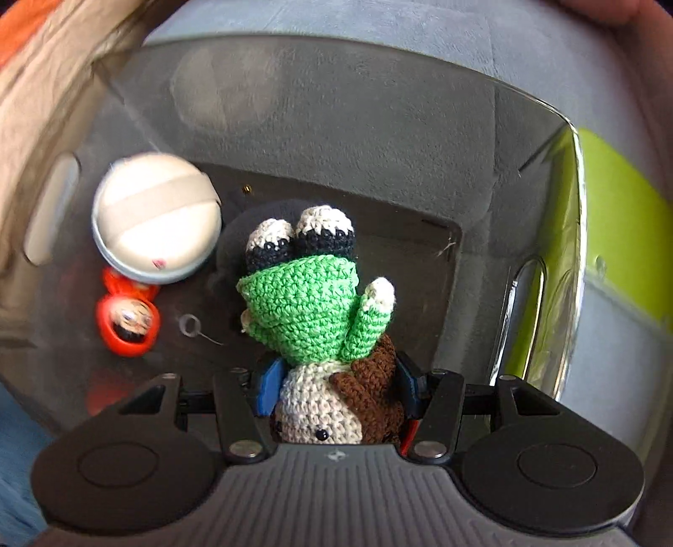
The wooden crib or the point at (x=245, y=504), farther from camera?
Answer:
no wooden crib in view
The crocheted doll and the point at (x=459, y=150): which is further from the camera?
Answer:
the point at (x=459, y=150)
